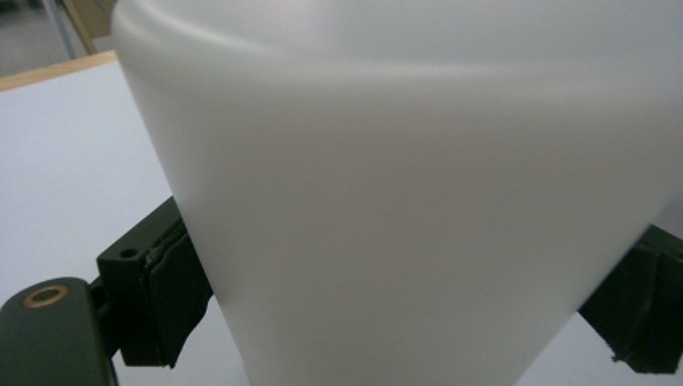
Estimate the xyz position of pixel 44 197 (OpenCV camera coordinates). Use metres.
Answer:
(-0.177, 0.002, 0.206)

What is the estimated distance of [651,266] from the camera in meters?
0.064

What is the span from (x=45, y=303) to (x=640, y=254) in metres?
0.108

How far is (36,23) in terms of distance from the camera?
2.418m

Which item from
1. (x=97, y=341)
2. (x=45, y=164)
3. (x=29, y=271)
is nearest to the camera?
(x=97, y=341)

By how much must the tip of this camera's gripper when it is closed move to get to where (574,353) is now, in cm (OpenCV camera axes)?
(8.3, 6.2, 2.7)

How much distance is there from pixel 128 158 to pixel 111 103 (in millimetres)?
83

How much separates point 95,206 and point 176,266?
16.7cm

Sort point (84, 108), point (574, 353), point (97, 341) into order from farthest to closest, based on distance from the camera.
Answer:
point (84, 108) > point (574, 353) > point (97, 341)

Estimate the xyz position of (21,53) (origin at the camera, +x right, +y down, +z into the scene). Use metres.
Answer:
(-1.886, -0.824, 2.052)

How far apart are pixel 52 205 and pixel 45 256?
0.133ft

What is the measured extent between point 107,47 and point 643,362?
1.710m

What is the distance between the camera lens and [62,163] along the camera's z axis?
228 millimetres

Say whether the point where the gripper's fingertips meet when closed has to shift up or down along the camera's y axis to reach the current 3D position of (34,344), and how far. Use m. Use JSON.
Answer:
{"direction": "down", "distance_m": 0.021}

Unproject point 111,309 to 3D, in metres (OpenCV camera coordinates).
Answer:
(-0.044, 0.022, 0.066)

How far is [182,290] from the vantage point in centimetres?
7.5

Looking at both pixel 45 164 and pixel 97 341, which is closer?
pixel 97 341

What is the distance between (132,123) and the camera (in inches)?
10.24

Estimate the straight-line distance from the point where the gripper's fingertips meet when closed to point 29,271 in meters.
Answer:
0.176

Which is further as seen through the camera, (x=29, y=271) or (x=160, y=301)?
(x=29, y=271)

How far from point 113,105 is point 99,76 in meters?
0.063

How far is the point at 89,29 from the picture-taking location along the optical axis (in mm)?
1293

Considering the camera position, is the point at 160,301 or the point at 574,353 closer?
the point at 160,301

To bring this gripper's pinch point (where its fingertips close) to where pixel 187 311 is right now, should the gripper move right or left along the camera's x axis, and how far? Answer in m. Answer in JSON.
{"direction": "left", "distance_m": 0.044}

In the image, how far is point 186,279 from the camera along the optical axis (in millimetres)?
76

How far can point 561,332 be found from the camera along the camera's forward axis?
5.67 inches

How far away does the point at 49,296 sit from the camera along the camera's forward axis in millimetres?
62
